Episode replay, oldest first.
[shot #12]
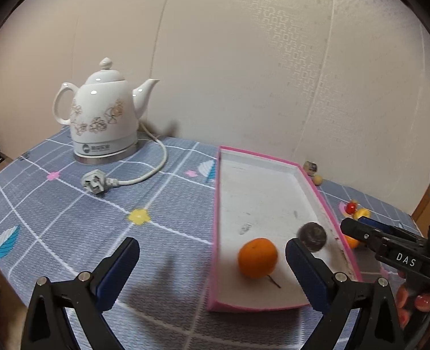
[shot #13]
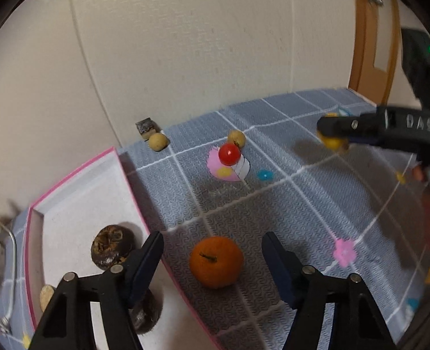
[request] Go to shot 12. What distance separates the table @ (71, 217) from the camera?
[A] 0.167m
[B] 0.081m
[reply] A
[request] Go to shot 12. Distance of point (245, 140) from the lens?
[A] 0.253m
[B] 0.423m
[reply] B
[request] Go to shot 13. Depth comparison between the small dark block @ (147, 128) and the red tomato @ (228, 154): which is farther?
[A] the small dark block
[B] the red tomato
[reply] A
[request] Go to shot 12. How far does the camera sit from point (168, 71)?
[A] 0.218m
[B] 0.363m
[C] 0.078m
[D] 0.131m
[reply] B
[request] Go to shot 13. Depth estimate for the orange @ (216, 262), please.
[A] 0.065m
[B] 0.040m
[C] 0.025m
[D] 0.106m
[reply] D
